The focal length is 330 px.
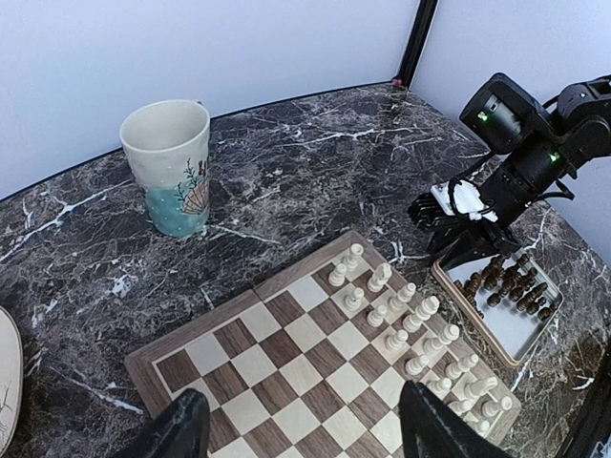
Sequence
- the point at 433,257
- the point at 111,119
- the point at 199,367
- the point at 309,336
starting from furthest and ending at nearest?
1. the point at 111,119
2. the point at 433,257
3. the point at 309,336
4. the point at 199,367

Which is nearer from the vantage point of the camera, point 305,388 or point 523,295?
point 305,388

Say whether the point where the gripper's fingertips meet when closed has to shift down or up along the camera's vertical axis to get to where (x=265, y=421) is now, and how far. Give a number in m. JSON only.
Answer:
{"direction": "down", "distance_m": 0.103}

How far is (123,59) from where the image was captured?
392 millimetres

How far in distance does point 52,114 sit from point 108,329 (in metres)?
0.334

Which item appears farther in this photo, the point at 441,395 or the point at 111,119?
the point at 111,119

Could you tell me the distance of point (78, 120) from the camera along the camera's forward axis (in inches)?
16.17

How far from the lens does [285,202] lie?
43.0 cm

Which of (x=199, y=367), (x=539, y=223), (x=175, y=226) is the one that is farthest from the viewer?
(x=539, y=223)

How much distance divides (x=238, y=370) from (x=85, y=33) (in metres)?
0.462

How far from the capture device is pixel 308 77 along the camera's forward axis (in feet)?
2.061

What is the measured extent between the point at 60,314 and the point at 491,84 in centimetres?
51.2

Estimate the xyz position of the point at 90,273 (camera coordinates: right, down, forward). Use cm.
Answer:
(-24.2, 5.0, 32.8)

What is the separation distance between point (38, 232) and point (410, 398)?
47.0 centimetres

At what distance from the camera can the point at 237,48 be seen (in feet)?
1.612

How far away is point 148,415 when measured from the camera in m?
0.247

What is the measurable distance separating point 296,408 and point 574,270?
1.670 feet

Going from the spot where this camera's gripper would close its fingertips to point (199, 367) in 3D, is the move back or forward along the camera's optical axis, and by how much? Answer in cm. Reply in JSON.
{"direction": "forward", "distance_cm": 16.6}

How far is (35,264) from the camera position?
32.0 cm

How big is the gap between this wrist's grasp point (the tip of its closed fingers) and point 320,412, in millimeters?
186

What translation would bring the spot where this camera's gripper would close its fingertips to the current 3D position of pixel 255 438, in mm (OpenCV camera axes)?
(-37, 114, 135)

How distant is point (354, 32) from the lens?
59.9 centimetres

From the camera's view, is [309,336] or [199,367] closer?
[199,367]

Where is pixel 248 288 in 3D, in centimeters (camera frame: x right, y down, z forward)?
(-5.2, 6.3, 34.6)

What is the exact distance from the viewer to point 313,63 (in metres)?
0.607

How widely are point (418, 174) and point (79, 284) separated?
51.0cm

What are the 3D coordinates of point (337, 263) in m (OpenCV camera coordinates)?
(0.043, 0.036, 0.348)
